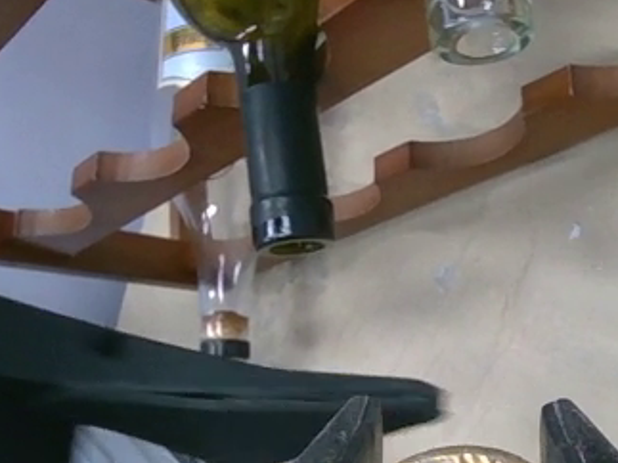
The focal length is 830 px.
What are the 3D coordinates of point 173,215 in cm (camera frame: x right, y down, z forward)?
(-8.4, -0.9, 56.3)

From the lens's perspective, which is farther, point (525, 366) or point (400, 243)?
point (400, 243)

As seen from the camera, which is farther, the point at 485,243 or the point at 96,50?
the point at 96,50

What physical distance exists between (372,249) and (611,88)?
0.609ft

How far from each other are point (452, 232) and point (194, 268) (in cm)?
19.7

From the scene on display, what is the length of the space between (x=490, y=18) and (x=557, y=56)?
181 mm

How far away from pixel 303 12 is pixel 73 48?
42.8cm

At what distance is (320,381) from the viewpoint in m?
0.21

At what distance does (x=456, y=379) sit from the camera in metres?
0.41

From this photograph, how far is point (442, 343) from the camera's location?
0.43 metres

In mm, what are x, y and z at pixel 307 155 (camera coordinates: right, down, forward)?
(1, -26, 301)

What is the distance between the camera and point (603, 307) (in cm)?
35.2

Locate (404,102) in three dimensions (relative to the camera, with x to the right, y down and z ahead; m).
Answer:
(0.056, -0.073, 0.481)

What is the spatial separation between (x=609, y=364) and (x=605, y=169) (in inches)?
3.48

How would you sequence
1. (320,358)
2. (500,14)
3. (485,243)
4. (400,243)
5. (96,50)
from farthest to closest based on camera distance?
(96,50), (320,358), (400,243), (485,243), (500,14)

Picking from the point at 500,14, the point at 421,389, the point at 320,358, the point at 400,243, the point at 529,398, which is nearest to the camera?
the point at 421,389

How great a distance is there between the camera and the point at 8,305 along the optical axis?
8.31 inches

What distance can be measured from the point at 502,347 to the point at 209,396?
223mm

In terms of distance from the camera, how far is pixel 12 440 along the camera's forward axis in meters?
0.21

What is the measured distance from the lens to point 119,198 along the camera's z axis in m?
0.43

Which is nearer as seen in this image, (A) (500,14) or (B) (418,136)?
(A) (500,14)

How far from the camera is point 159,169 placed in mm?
404

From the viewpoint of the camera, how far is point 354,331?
48.5 centimetres
